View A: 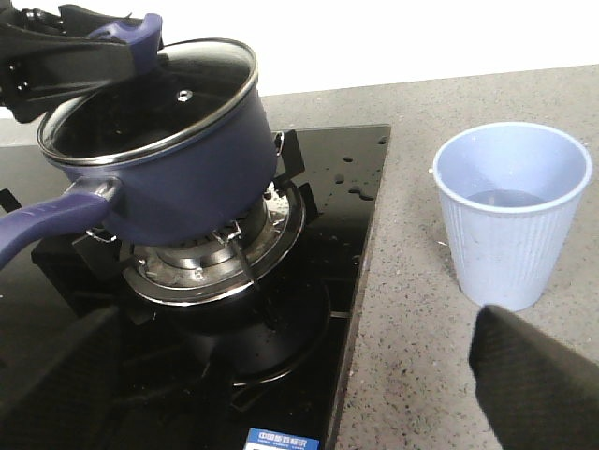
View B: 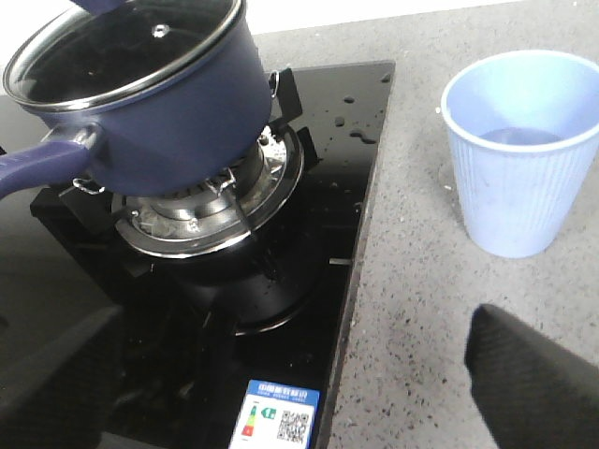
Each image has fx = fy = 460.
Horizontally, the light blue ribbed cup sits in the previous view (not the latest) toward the right.
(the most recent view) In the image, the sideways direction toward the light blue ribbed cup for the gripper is right.
